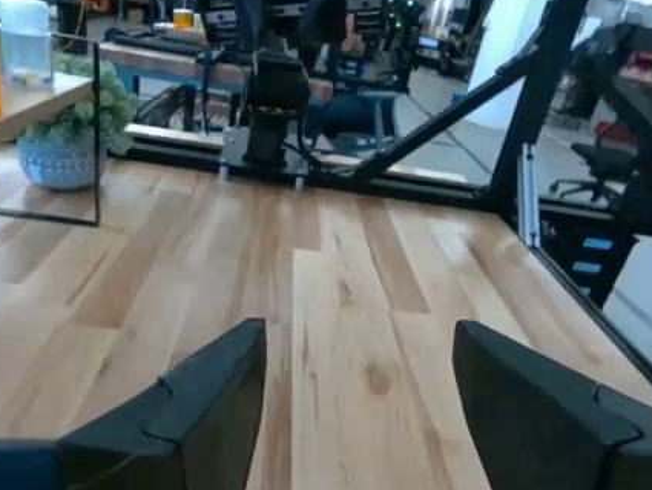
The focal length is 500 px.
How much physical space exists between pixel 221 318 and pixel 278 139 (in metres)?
0.37

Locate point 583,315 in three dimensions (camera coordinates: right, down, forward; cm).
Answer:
(27.2, 7.5, 52.2)

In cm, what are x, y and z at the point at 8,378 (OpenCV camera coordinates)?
(-20.3, 8.5, 31.1)

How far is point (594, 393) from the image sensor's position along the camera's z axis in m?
0.07

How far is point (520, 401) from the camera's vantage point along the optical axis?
0.255 feet

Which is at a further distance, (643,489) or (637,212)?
(637,212)

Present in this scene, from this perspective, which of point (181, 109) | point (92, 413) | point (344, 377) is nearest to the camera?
point (92, 413)

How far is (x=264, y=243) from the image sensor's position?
1.792 feet

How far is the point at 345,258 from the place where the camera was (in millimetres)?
546

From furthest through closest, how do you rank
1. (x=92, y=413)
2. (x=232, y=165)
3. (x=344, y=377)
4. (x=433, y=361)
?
(x=232, y=165), (x=433, y=361), (x=344, y=377), (x=92, y=413)

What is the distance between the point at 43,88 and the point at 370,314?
328 mm

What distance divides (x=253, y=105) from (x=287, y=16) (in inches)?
7.38

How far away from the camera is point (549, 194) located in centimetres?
82.4

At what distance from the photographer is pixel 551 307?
0.52 m

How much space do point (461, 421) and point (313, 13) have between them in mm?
401

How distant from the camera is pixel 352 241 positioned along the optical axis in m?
0.58

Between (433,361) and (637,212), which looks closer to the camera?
(433,361)

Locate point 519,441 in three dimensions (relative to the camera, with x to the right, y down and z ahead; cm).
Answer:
(3.1, 3.2, 7.9)

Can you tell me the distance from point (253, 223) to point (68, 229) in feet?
0.65

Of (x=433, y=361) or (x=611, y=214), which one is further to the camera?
(x=611, y=214)

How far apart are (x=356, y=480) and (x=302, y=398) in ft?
0.23

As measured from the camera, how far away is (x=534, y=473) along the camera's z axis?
7.4 centimetres

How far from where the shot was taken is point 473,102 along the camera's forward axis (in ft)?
2.25
